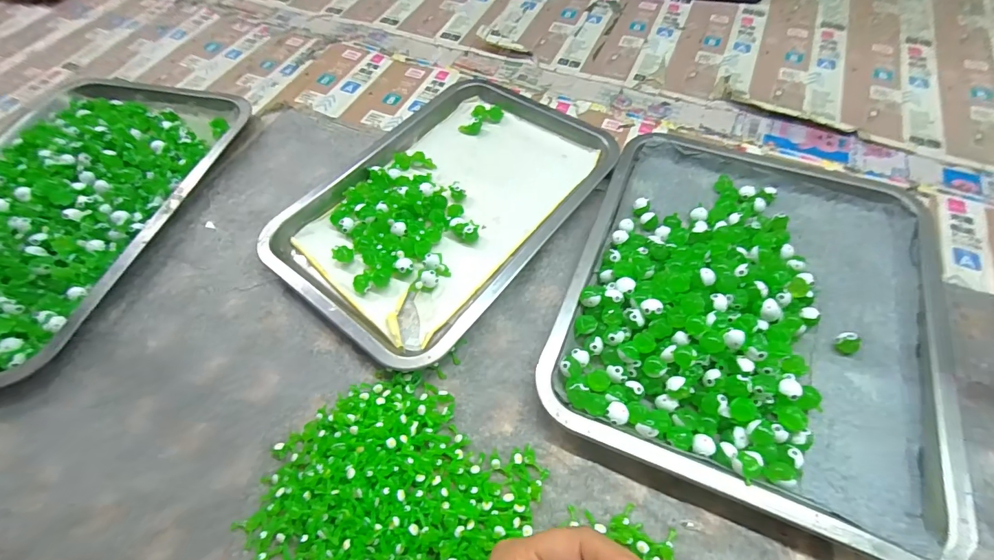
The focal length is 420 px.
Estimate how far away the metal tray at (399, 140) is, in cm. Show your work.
Opposite edges: (529, 98), (327, 321)
True span: about 29.0 cm
Span in the image = sqrt((529 - 327)^2 + (321 - 98)^2) = 301 px
Depth = focal length * true span / span in the image = 420 * 29.0 / 301 = 40.5 cm
